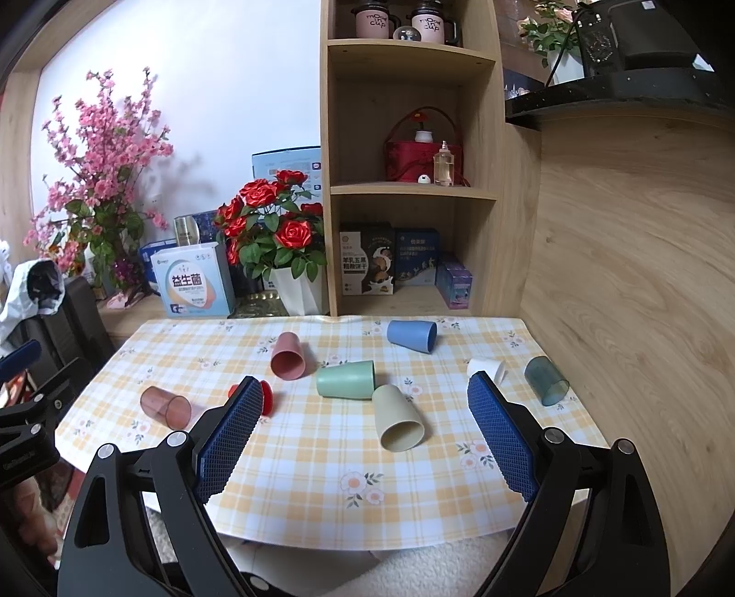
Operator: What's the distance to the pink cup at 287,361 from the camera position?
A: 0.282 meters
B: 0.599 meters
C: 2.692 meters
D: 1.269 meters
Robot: B
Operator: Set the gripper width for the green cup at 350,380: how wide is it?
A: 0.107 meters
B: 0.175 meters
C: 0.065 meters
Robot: C
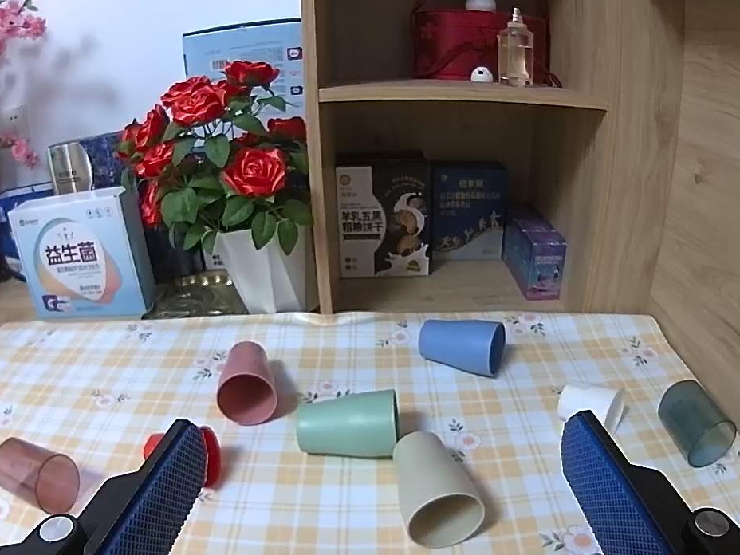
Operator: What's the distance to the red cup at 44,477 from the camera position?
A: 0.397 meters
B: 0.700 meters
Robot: A
